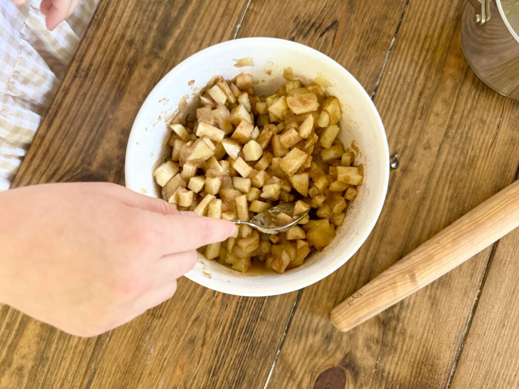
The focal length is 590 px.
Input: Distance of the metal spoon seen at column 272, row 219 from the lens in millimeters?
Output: 543 millimetres
